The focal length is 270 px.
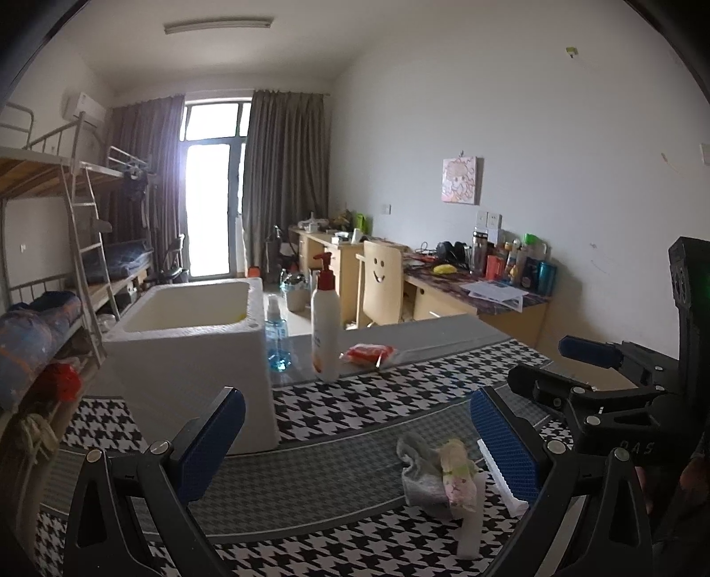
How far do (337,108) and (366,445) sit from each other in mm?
3925

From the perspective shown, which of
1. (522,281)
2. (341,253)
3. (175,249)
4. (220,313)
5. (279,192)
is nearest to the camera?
(220,313)

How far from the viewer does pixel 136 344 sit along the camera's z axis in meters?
0.18

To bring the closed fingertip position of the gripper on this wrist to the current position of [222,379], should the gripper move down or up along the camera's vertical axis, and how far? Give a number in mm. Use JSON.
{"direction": "down", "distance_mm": 30}

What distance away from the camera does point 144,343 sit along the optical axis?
18.3 cm

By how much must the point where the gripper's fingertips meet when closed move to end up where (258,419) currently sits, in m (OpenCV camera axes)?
(-0.101, 0.079, 0.122)

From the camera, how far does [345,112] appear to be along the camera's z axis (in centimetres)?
275.7

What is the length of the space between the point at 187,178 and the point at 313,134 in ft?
6.08

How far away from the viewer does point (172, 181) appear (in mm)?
2616

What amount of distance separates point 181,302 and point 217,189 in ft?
11.86

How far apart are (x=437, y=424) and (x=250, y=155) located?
3.74m

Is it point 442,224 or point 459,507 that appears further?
point 442,224

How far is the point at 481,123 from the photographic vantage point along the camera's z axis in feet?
3.89

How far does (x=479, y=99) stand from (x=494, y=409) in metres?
1.77

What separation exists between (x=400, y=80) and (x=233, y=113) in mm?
2460

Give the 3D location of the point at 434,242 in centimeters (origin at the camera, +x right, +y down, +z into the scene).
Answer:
(52.5, -44.9, 175.9)

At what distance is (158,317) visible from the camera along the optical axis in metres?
0.29

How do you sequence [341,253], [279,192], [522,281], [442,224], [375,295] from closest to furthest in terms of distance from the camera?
1. [522,281]
2. [375,295]
3. [442,224]
4. [341,253]
5. [279,192]

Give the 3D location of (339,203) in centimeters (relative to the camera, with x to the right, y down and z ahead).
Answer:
(-21.4, -131.3, 322.6)

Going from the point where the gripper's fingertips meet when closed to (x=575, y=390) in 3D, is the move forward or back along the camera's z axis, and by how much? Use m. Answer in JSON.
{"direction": "back", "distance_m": 0.039}

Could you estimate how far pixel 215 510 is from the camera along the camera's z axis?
0.608 feet

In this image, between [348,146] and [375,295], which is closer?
[375,295]

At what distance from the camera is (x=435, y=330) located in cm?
61.5

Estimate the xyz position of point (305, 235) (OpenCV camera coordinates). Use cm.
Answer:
(-51.7, -74.0, 263.4)

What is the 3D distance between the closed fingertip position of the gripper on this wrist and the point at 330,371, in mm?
284

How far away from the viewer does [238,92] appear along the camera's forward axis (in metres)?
2.57

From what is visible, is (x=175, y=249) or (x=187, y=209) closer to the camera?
(x=175, y=249)
